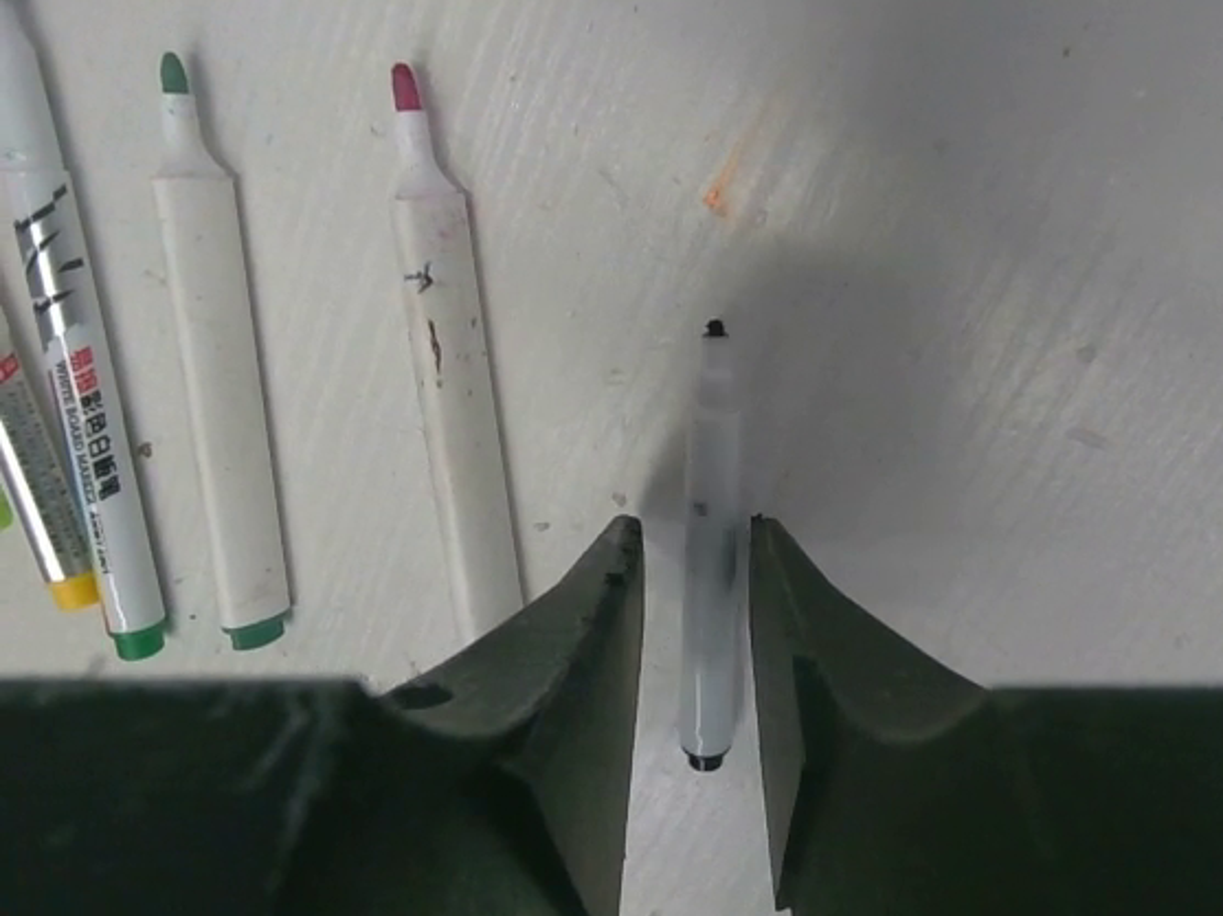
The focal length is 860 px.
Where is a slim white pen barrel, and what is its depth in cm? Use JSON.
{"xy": [40, 196], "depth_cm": 15.3}
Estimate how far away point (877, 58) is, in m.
0.13
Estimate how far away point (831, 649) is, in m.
0.09
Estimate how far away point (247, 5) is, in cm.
14.2
